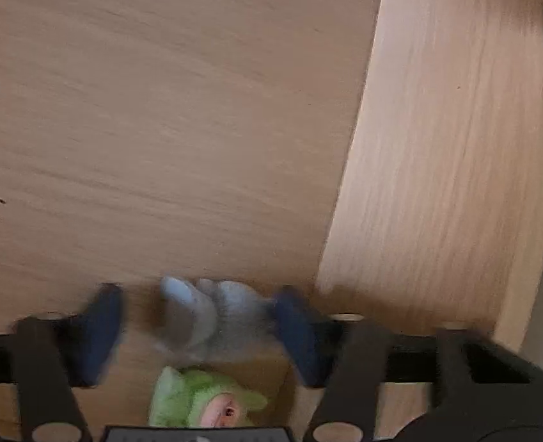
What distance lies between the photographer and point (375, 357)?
0.275 feet

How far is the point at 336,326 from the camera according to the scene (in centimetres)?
9.9

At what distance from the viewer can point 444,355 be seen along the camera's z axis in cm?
8.2

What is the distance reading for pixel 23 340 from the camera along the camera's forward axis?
0.081 meters

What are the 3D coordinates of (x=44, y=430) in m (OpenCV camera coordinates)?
(-0.030, 0.030, 0.055)

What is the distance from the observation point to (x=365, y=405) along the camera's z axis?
0.068m

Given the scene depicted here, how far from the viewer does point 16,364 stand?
0.234 feet

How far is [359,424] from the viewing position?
63 mm

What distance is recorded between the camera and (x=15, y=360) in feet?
0.240

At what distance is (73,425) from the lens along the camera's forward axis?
0.058m
